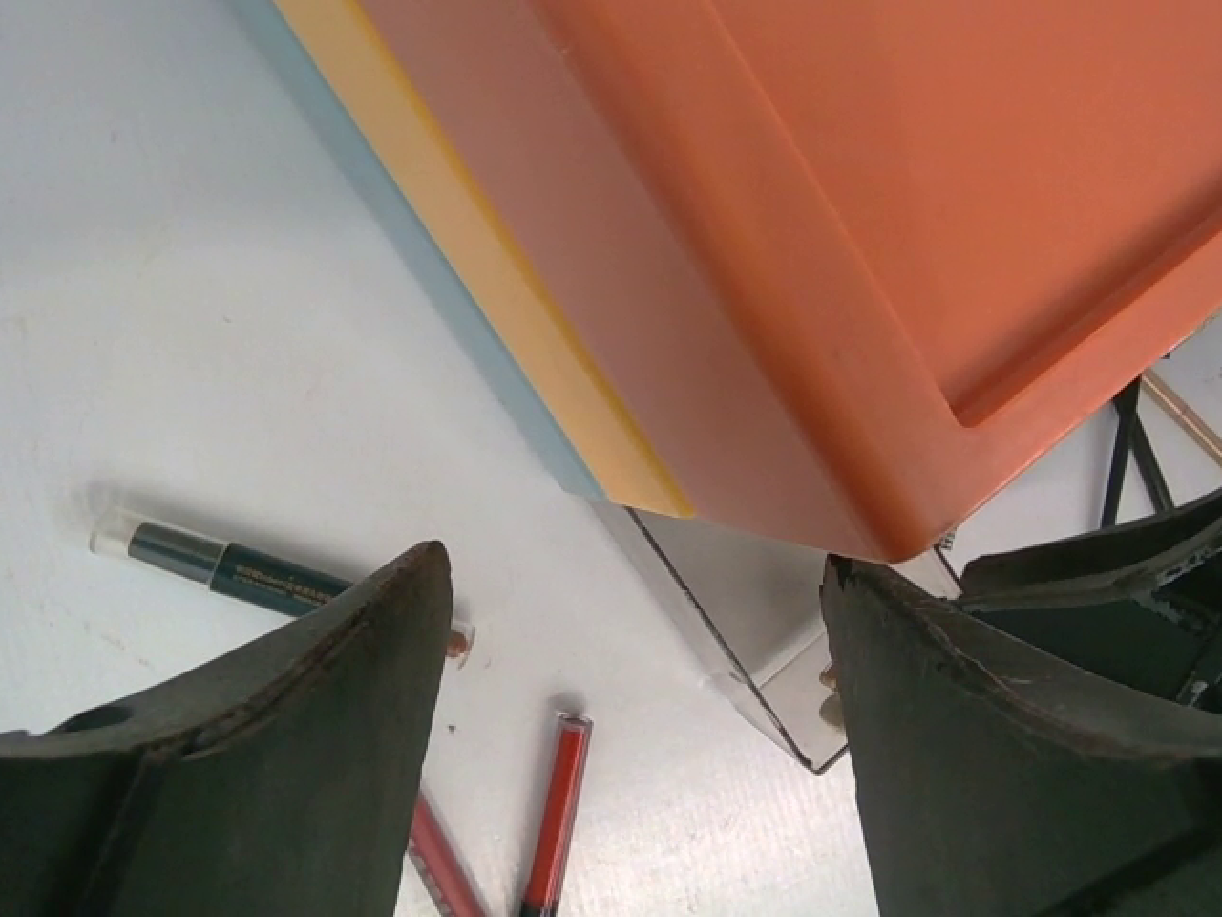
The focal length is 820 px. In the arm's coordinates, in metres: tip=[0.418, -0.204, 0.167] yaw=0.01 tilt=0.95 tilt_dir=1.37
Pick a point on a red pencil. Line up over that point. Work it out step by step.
Red pencil: pixel (550, 812)
Where the gripper would land: (522, 526)
Offset right in the picture ≈ 0.009 m
Offset up in the picture ≈ -0.103 m
Picture right, in the arm's axes = (cos(yaw), sin(yaw)) = (cos(0.01), sin(0.01)) = (1.000, 0.010)
Picture up, in the arm's axes = (-sin(yaw), cos(yaw)) = (-0.010, 1.000)
Move = offset right × picture right + offset up × picture up = 0.009 × (1.000, 0.010) + (-0.103) × (-0.010, 1.000) = (0.010, -0.103) m
New position = tip + move = (0.418, -0.204) + (0.010, -0.103) = (0.428, -0.307) m
Distance to move = √(0.010² + (-0.103)²) = 0.103 m
Lined up before the move (within 0.02 m)? 0.103 ≥ 0.02, so no
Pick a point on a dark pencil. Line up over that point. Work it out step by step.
Dark pencil: pixel (231, 564)
Where the gripper would land: (522, 526)
Offset right in the picture ≈ -0.095 m
Offset up in the picture ≈ -0.010 m
Picture right, in the arm's axes = (cos(yaw), sin(yaw)) = (cos(0.01), sin(0.01)) = (1.000, 0.010)
Picture up, in the arm's axes = (-sin(yaw), cos(yaw)) = (-0.010, 1.000)
Move = offset right × picture right + offset up × picture up = -0.095 × (1.000, 0.010) + (-0.010) × (-0.010, 1.000) = (-0.095, -0.011) m
New position = tip + move = (0.418, -0.204) + (-0.095, -0.011) = (0.323, -0.215) m
Distance to move = √((-0.095)² + (-0.011)²) = 0.096 m
Lined up before the move (within 0.02 m)? 0.096 ≥ 0.02, so no
